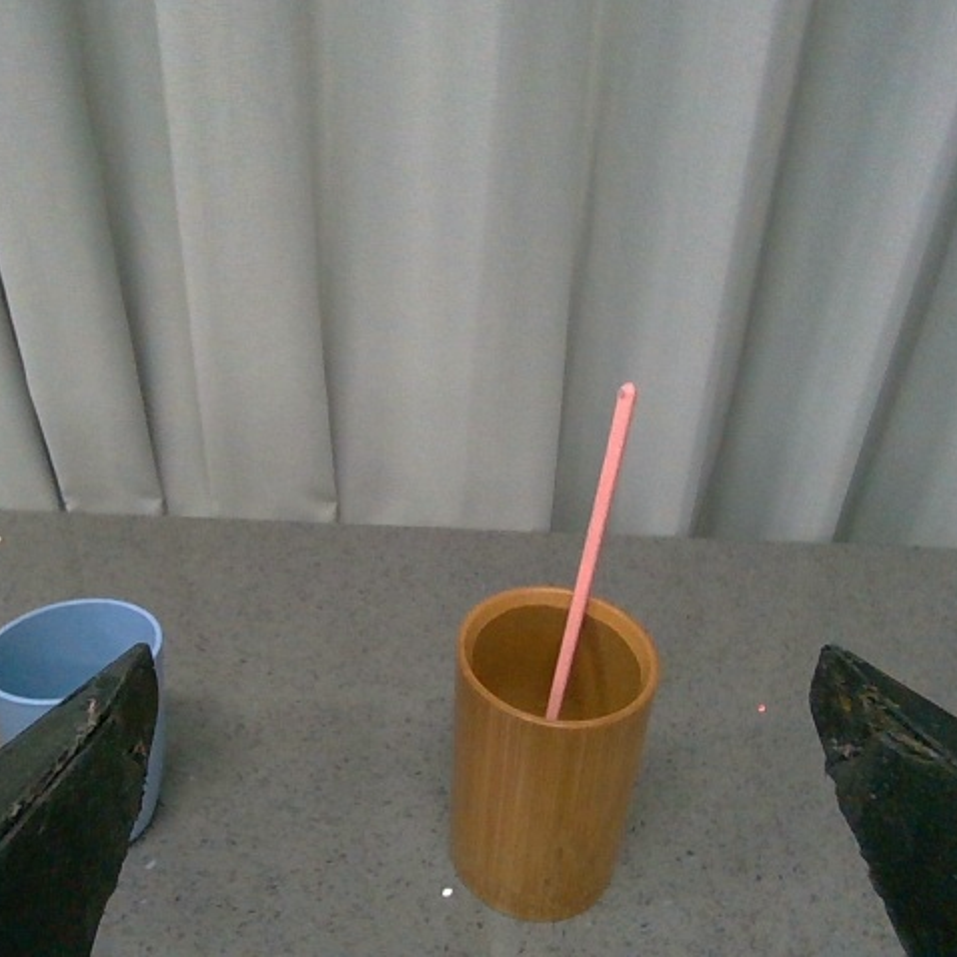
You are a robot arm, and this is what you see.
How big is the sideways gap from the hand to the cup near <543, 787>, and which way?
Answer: 0.047 m right
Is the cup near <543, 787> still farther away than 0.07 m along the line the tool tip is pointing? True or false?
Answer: True
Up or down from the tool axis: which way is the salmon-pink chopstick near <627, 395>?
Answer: Down
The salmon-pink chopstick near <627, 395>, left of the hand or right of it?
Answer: Right
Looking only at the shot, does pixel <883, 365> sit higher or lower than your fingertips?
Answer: Higher
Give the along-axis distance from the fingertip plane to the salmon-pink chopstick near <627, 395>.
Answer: 0.237 m
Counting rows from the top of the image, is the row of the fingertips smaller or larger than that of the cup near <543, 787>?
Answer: Smaller
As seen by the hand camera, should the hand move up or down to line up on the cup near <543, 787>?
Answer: Down
